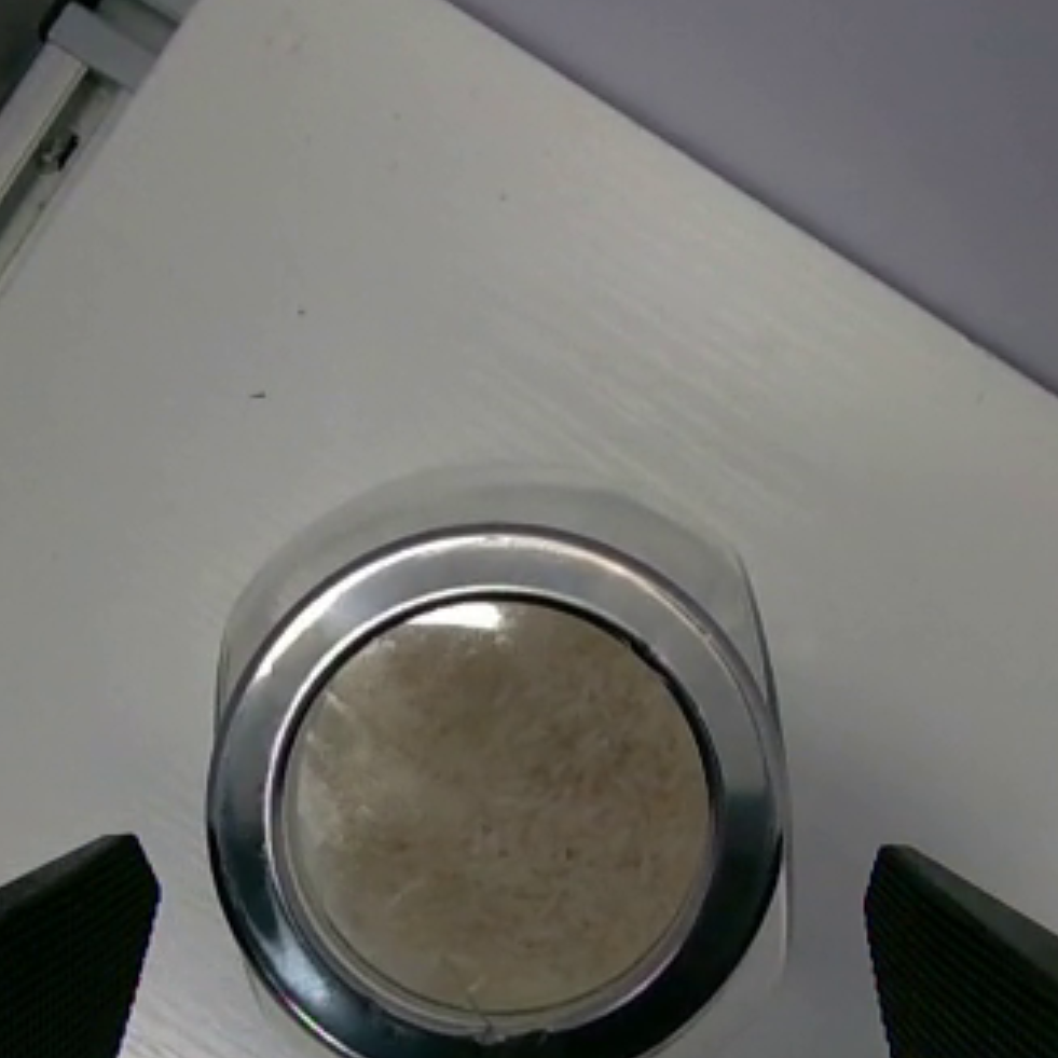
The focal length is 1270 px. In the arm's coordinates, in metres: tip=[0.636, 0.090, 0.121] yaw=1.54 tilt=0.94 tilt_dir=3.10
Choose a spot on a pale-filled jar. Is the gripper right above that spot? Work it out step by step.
Pale-filled jar: pixel (490, 810)
Spot straight below the gripper: (501, 862)
Error right in the image ≈ -0.001 m
Error up in the image ≈ 0.006 m
Image right, in the arm's axes = (cos(yaw), sin(yaw)) = (cos(1.54), sin(1.54)) = (0.031, 1.000)
Image up, in the arm's axes = (-sin(yaw), cos(yaw)) = (-1.000, 0.031)
Move = error right × image right + error up × image up = -0.001 × (0.031, 1.000) + 0.006 × (-1.000, 0.031) = (-0.006, -0.001) m
Target = tip + move = (0.636, 0.090) + (-0.006, -0.001) = (0.630, 0.089) m
Length of the move = √((-0.006)² + (-0.001)²) = 0.006 m
Lined up (within 0.02 m)? 0.006 < 0.02, so yes
